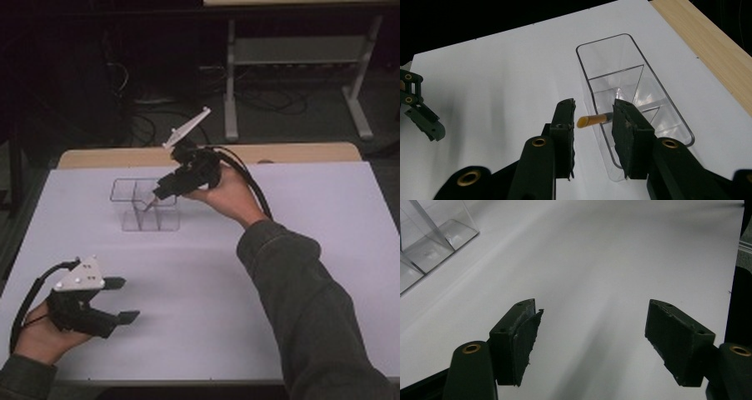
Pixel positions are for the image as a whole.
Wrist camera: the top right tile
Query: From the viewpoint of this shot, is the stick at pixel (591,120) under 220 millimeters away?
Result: Yes
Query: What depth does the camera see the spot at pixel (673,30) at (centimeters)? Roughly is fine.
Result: 34
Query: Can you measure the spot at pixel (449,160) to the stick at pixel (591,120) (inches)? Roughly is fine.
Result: 9
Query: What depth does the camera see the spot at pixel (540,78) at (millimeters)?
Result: 309
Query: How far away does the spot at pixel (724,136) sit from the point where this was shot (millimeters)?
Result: 229
